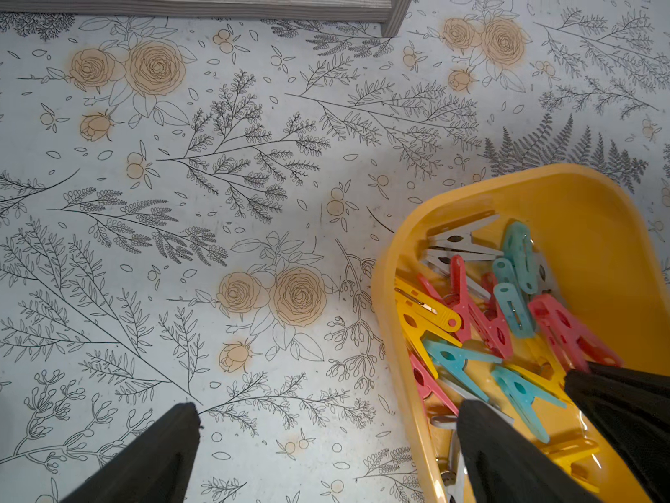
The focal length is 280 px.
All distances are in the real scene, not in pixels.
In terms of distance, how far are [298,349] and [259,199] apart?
10.2 centimetres

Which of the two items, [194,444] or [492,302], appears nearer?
[194,444]

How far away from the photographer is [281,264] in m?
0.20

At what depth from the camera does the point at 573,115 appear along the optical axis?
254mm

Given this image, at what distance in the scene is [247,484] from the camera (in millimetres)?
179

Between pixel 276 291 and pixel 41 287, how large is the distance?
0.481 ft

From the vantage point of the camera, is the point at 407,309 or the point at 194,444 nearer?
the point at 194,444

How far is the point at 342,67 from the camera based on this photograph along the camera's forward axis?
22.1 centimetres

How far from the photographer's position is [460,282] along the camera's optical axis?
7.72 inches

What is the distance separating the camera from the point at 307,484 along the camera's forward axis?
0.19 metres

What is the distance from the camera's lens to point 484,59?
0.24m

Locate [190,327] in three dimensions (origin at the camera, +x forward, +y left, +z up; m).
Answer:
(0.183, 0.096, -0.047)

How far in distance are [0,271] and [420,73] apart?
320 millimetres

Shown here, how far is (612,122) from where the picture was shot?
26.0 centimetres

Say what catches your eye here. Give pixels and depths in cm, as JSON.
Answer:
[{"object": "bare floral-printed desk", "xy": [135, 261], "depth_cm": 18.1}]

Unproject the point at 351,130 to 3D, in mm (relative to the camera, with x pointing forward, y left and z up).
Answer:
(218, -12, 87)

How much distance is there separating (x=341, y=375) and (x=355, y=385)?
0.47 inches

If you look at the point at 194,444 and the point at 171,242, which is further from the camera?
the point at 171,242
